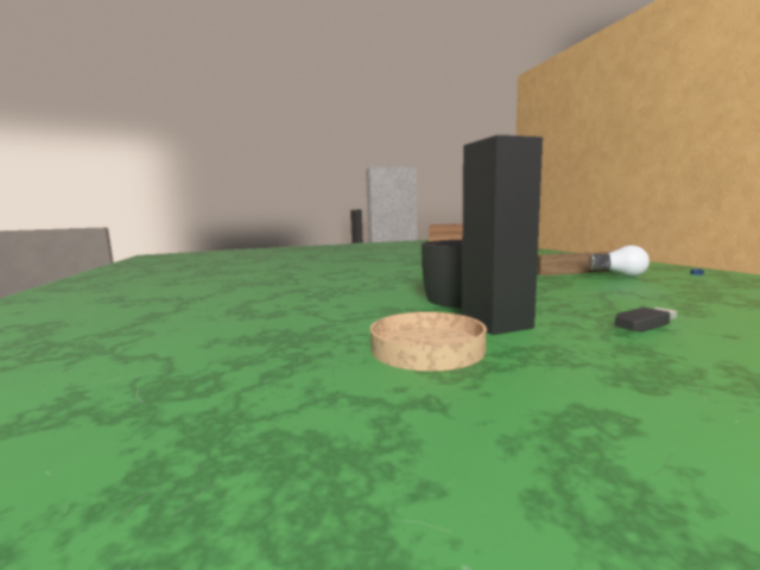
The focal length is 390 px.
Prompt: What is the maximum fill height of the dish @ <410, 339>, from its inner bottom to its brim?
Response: About 0.009 m.

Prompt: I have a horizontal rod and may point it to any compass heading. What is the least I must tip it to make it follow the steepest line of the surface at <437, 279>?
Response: About 85 degrees.

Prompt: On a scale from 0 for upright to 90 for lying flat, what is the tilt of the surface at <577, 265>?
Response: About 0 degrees.

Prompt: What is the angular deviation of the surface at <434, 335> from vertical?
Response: About 90 degrees.

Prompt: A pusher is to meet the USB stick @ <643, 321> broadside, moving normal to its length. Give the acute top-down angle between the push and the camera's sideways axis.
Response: About 62 degrees.

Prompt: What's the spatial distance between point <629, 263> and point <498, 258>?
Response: About 0.239 m.

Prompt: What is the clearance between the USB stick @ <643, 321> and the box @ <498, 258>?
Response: About 0.046 m.

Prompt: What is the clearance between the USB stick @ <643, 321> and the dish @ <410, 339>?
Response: About 0.086 m.

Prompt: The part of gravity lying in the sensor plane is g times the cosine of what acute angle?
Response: About 11 degrees.

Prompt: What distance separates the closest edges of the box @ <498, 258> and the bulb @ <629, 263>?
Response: About 0.187 m.

